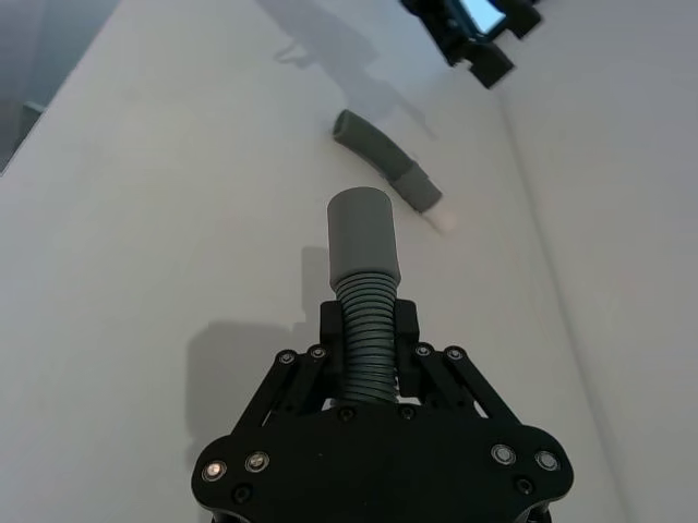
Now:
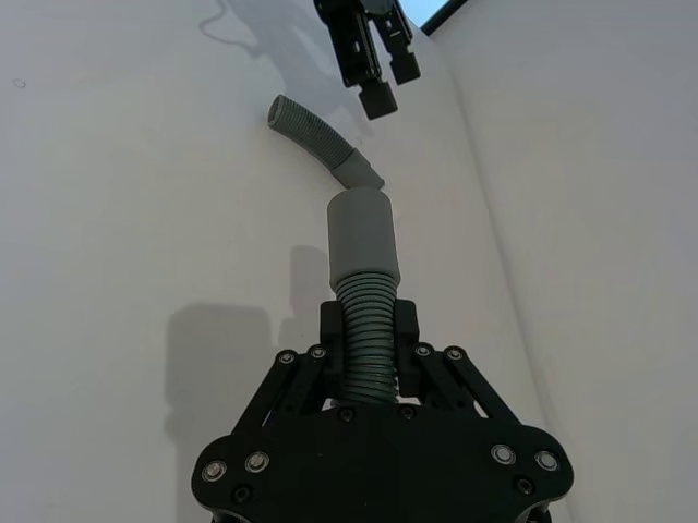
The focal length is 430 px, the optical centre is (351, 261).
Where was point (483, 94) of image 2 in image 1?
[533, 112]
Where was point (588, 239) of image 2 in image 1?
[648, 256]
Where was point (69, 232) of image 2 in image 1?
[167, 229]
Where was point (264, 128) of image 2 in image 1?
[330, 141]
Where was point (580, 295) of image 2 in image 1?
[641, 315]
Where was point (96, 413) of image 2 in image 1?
[193, 395]
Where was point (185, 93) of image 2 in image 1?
[262, 107]
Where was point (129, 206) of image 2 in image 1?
[216, 208]
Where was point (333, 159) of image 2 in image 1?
[393, 172]
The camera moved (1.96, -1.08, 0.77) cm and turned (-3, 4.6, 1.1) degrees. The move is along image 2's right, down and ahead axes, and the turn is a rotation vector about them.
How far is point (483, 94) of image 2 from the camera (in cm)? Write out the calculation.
In image 1: (533, 112)
Lens distortion: small
With the camera's turn undone = (533, 112) rotated by (3, -4.6, -1.1) degrees = (494, 88)
Parallax in x = 494 - 483 = 11 px
Pixels from centre = 494 - 351 = 143 px
Depth = (focal length * move right - pixels from centre * move ahead) / parallax = (430 * 1.96 - 143 * 0.77) / 11 = (842.8 - 110.11) / 11 = 732.69 / 11 = 66.6 cm
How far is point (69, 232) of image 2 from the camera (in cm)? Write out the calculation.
In image 1: (167, 229)
Lens distortion: small
With the camera's turn undone = (167, 229) rotated by (3, -4.6, -1.1) degrees = (123, 209)
Parallax in x = 123 - 69 = 54 px
Pixels from centre = 123 - 351 = -228 px
Depth = (focal length * move right - pixels from centre * move ahead) / parallax = (430 * 1.96 - (-228) * 0.77) / 54 = (842.8 - (-175.56)) / 54 = 1018.36 / 54 = 18.9 cm
